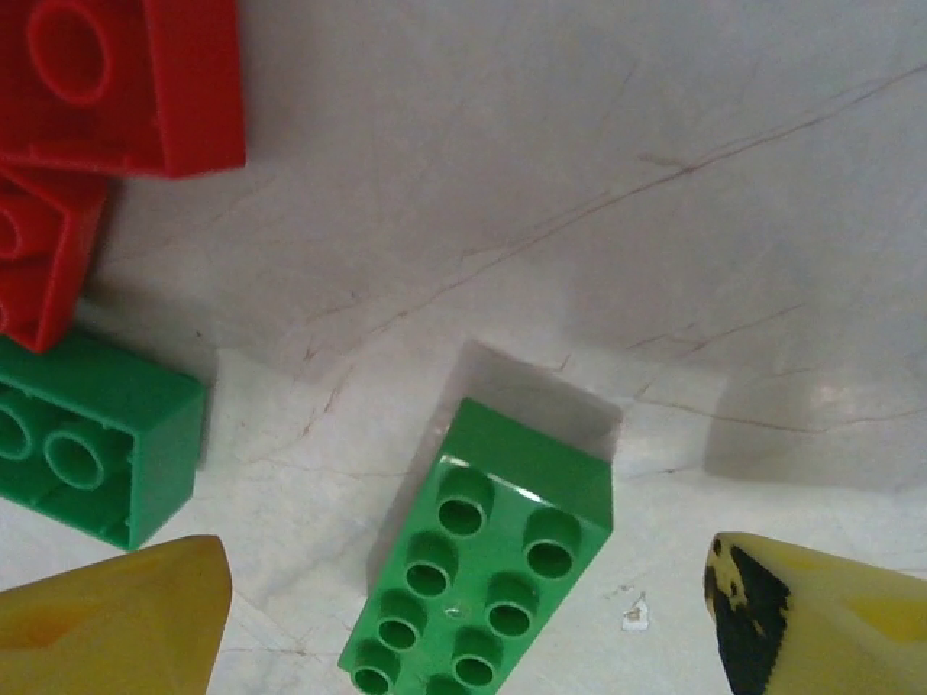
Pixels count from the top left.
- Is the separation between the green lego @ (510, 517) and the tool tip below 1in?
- Yes.
